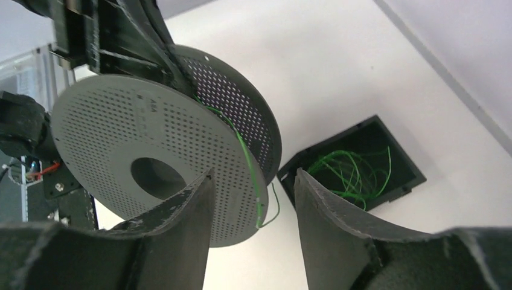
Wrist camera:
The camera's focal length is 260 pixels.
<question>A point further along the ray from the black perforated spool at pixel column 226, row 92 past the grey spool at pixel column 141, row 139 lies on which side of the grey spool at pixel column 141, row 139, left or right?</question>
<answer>left</answer>
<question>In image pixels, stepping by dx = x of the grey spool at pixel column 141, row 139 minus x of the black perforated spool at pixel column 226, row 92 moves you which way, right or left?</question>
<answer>left</answer>
